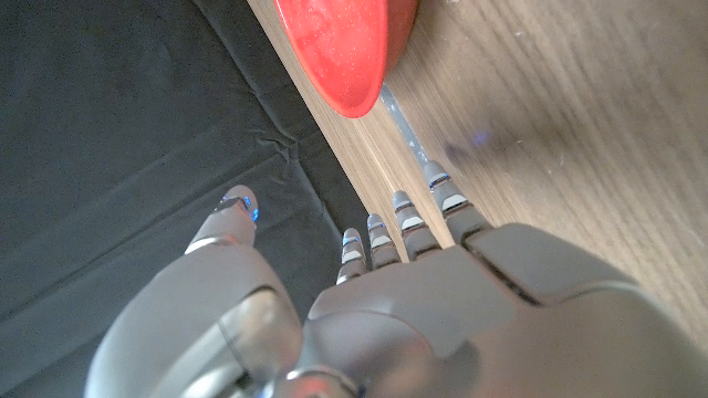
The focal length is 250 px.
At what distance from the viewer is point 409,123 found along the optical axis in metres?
0.227

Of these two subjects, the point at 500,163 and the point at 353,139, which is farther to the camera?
the point at 353,139

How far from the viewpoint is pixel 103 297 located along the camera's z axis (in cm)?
38.9

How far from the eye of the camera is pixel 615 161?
0.110 meters

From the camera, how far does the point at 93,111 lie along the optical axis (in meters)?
0.429

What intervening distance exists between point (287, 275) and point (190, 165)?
0.249 meters

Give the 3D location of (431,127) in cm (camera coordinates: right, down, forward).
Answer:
(6.9, -6.0, 20.4)

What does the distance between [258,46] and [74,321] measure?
0.526 m

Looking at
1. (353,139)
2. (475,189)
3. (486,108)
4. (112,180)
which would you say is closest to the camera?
(486,108)

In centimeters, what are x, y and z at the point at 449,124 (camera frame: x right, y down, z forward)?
(7.6, -5.6, 18.5)

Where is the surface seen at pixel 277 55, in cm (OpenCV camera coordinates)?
(-14.3, -27.6, 49.3)

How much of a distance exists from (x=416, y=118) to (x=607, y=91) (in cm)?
12.8

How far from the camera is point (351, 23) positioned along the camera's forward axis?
0.199 m

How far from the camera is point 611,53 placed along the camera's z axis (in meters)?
0.094

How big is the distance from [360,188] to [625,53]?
0.378 metres

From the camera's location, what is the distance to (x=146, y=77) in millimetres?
451

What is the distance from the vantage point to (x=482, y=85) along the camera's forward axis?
14.6 cm

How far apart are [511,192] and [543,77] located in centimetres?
7.1

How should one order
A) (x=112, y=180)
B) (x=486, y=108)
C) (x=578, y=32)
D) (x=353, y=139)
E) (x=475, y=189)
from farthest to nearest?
(x=112, y=180) → (x=353, y=139) → (x=475, y=189) → (x=486, y=108) → (x=578, y=32)

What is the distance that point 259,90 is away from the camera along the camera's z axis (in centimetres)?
47.8

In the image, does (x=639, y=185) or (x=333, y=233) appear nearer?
(x=639, y=185)

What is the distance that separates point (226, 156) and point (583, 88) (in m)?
0.475

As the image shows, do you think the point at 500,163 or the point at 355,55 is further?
the point at 355,55
